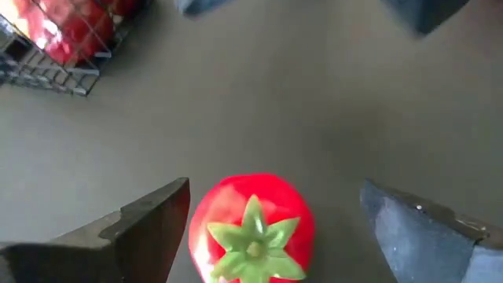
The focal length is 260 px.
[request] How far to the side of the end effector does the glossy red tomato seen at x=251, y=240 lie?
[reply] 1.1 centimeters to the left.
